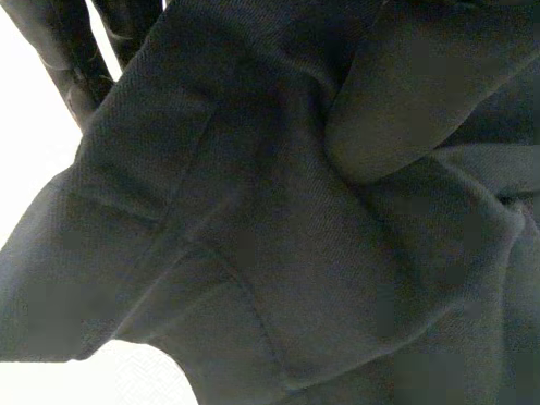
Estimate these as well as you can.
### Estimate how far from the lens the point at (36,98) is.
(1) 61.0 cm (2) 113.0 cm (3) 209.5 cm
(1)

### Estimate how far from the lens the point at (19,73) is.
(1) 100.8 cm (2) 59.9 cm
(2)

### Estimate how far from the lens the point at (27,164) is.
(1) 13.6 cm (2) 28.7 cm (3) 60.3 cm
(3)

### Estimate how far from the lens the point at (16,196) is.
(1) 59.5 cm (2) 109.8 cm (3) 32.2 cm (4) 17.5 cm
(1)

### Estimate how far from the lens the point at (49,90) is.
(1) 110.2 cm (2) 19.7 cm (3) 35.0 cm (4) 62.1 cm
(4)

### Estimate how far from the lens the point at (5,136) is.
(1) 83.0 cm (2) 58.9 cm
(2)

